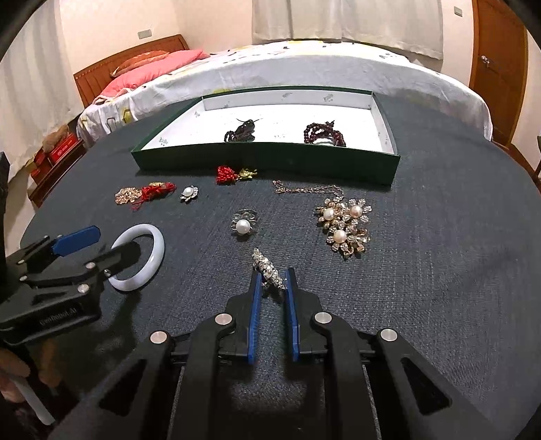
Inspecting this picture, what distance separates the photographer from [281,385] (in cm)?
9.3

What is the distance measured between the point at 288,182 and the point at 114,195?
244 millimetres

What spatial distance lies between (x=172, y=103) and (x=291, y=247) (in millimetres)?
769

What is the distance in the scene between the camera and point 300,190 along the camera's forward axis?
190mm

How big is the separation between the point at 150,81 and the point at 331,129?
1.18 meters

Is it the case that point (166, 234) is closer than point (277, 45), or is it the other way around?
point (166, 234)

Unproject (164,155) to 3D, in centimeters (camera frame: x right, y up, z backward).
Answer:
(-12.9, 7.9, -22.9)

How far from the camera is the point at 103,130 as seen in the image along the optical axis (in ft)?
2.74

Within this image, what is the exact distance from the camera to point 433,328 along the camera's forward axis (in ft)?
0.31

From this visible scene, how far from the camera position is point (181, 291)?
0.14 metres

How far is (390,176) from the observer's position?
171mm

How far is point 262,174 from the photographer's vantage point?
212 millimetres

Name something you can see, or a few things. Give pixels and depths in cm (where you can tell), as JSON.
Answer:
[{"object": "long rhinestone brooch", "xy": [266, 267], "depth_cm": 13.3}, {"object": "pearl flower necklace", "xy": [345, 224]}, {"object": "dark red bead bracelet", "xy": [323, 132]}, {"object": "green tray", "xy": [270, 162], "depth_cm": 20.1}, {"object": "red knot charm", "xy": [232, 174], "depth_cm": 20.7}, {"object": "pearl flower brooch", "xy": [189, 193], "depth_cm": 20.2}]

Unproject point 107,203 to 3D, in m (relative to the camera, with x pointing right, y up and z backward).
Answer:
(-0.229, 0.025, -0.235)

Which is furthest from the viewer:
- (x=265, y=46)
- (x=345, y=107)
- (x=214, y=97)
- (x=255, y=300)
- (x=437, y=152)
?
(x=265, y=46)

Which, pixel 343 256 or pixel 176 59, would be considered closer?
pixel 343 256

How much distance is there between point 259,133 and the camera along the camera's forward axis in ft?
0.90

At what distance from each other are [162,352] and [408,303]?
138mm
